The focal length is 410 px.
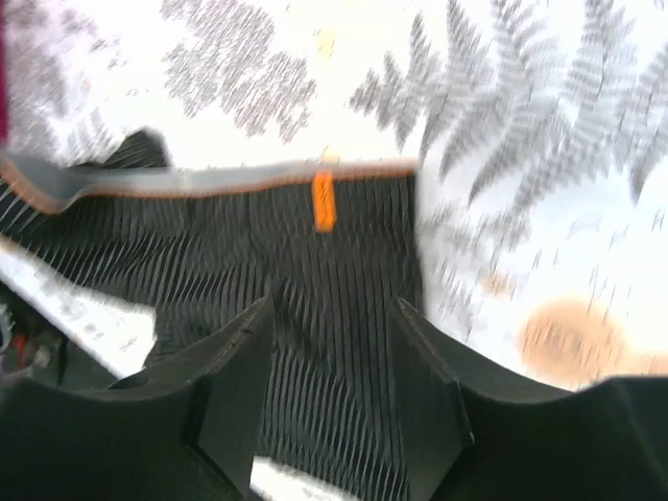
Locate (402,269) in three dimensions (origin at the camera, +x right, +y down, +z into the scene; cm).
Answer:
(3.6, 0.8, 21.9)

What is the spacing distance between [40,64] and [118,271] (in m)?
0.189

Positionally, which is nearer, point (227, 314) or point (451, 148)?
point (451, 148)

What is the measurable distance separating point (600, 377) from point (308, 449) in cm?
18.1

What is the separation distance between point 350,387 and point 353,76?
17.7 centimetres

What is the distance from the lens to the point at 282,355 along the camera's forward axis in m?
0.260

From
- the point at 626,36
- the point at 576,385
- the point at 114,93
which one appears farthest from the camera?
the point at 114,93

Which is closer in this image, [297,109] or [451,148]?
[451,148]

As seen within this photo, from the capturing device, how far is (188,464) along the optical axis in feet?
0.213

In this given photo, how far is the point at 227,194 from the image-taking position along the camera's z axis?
0.263 m

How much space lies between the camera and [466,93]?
0.188m

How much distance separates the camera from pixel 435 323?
222 millimetres

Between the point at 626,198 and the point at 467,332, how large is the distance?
0.095 metres

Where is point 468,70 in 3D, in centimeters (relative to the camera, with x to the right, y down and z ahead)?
(6.1, -8.4, 18.5)

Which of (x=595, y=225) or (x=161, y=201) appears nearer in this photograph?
(x=595, y=225)

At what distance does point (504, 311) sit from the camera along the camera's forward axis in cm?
20.4

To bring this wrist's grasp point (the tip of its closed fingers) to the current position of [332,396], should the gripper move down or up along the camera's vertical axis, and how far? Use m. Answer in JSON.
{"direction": "down", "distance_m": 0.069}

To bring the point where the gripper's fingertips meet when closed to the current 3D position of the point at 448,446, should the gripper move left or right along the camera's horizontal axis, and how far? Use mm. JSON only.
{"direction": "right", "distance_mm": 22}

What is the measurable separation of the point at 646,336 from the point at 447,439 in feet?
0.518

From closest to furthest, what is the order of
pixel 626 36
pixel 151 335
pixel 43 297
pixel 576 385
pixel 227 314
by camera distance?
pixel 626 36
pixel 576 385
pixel 227 314
pixel 151 335
pixel 43 297

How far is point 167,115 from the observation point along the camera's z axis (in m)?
0.274

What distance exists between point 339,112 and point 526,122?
92 millimetres

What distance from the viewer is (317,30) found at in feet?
0.697

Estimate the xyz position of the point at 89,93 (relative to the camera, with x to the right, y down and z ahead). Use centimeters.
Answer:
(-18.4, -12.1, 30.4)

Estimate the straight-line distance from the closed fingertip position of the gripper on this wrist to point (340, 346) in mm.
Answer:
101

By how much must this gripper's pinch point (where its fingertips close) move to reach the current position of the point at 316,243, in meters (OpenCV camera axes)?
(-0.009, -0.026, 0.090)

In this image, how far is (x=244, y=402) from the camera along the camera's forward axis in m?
0.102
